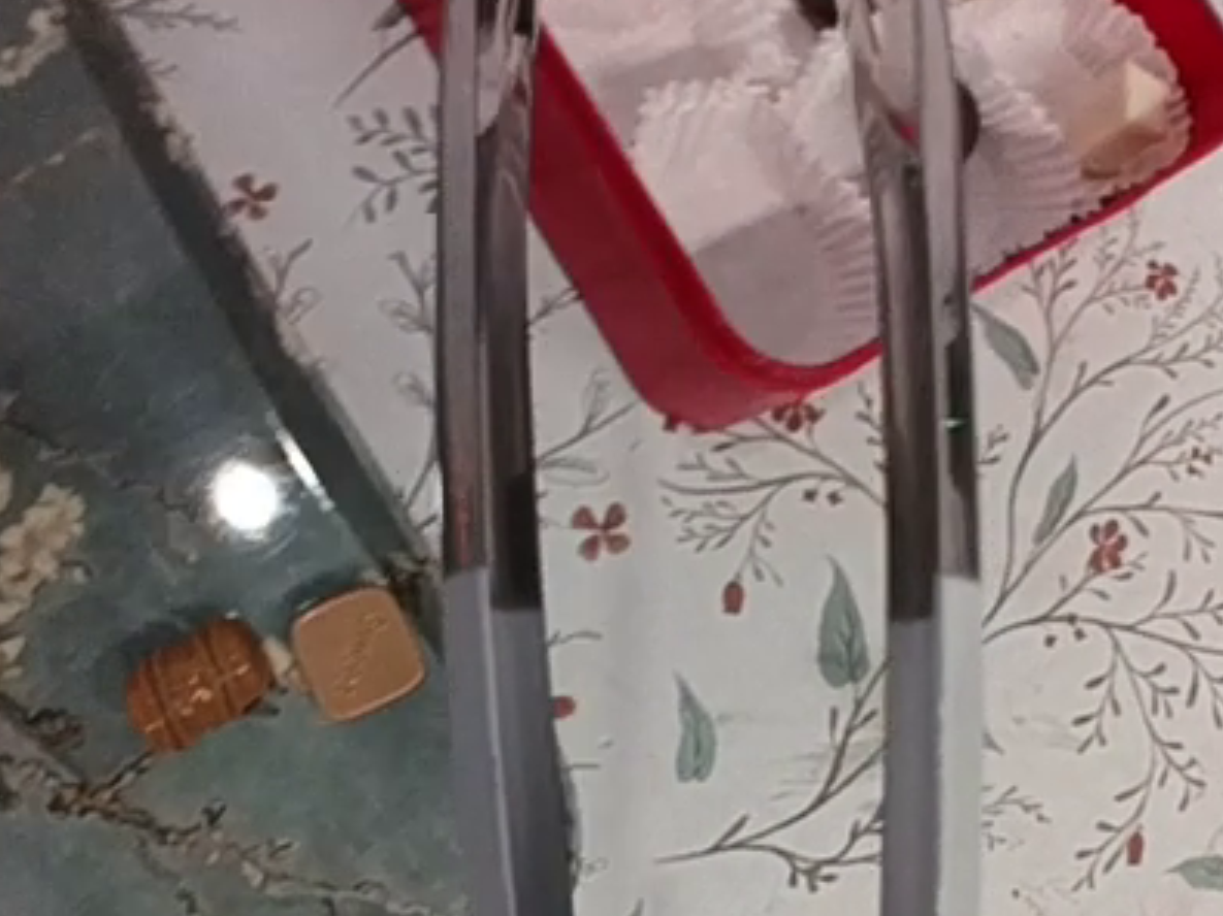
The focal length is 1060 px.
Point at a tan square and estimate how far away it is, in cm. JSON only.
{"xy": [357, 648], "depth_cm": 21.0}
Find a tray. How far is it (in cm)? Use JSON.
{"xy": [679, 354], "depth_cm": 21.0}
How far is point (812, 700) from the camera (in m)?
0.259
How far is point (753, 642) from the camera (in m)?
0.254
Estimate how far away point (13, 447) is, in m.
0.193
